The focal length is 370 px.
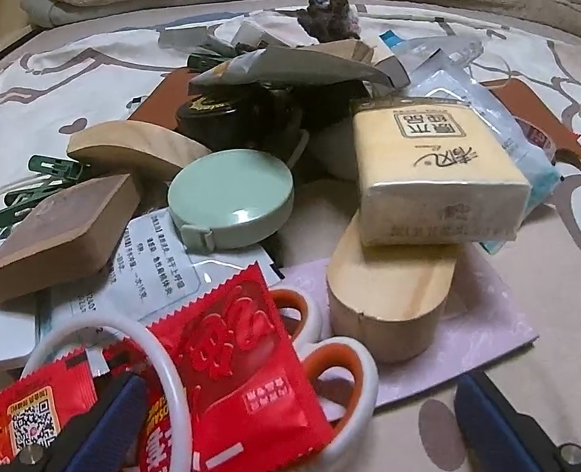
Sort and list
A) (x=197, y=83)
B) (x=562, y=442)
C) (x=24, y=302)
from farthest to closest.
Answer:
(x=197, y=83), (x=24, y=302), (x=562, y=442)

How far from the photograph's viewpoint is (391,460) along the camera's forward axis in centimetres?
9.1

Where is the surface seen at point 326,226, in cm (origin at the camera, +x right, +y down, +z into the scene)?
(1.6, -0.4, 16.2)

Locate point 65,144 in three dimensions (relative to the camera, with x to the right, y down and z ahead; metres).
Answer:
(-0.172, -0.074, 0.240)

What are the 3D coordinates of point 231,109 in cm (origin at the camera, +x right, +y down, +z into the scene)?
(-2.7, -5.9, 16.3)

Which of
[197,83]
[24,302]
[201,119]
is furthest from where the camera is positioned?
[197,83]

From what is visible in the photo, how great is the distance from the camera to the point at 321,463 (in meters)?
0.081

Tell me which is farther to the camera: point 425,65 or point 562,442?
point 425,65

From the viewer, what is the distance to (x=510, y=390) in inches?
4.00

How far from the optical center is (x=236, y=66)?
14.6 centimetres

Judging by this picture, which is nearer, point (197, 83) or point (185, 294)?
point (185, 294)

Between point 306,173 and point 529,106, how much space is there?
0.181m

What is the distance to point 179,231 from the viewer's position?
0.441 feet

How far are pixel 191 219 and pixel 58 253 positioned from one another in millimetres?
51

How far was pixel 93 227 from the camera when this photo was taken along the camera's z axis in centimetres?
11.9

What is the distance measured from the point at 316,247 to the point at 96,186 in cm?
10.4

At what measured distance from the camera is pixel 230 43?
21.8 centimetres

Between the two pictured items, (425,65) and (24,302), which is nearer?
(24,302)

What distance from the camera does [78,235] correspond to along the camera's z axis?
0.374ft

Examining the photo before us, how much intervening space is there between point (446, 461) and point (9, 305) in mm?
174

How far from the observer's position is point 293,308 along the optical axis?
0.390 ft

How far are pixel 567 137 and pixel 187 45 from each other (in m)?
0.269

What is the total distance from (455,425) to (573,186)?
177mm
